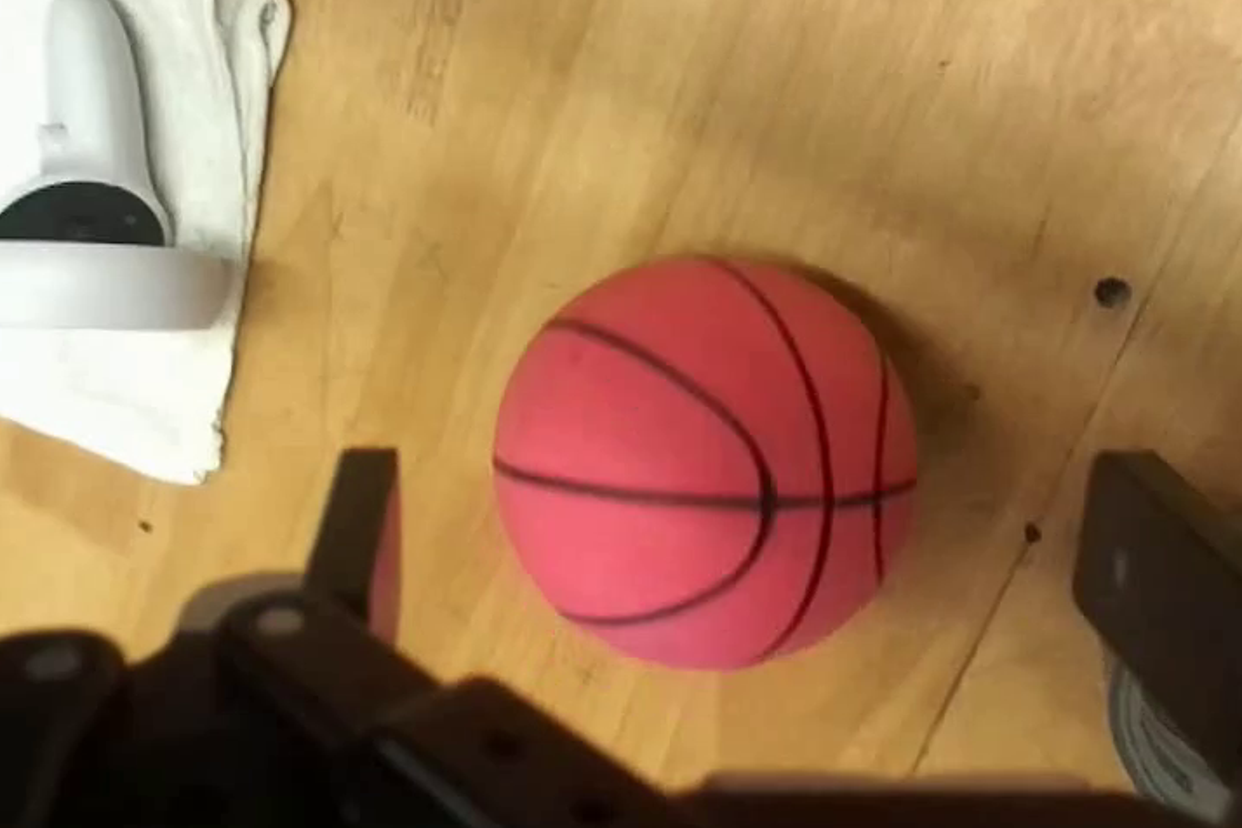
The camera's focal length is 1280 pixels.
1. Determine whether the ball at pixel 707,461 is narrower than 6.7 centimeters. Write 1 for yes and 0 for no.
0
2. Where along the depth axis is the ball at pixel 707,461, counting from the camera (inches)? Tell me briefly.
The ball at pixel 707,461 sits 12.4 inches from the camera.
